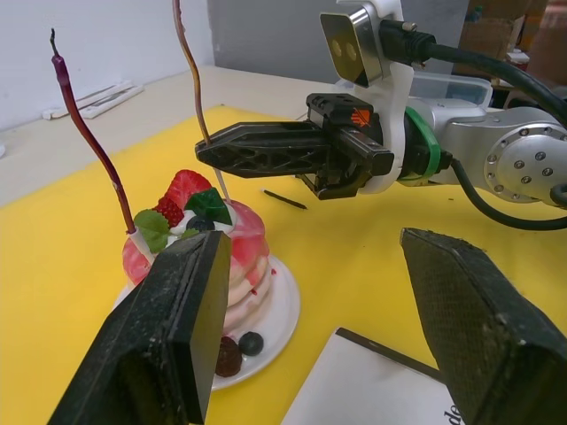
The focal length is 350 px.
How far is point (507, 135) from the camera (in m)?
0.220
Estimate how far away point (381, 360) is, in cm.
19.3
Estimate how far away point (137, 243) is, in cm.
17.0
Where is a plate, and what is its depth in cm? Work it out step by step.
Position in the image: (276, 318)
Endpoints: (243, 323), (286, 343)
Apparent size = sqrt((286 - 243)**2 + (343 - 323)**2) = 47 px
Real size ~ 2.8 cm
Depth = focal length * real size / apparent size = 350 * 2.8 / 47 = 20.9 cm
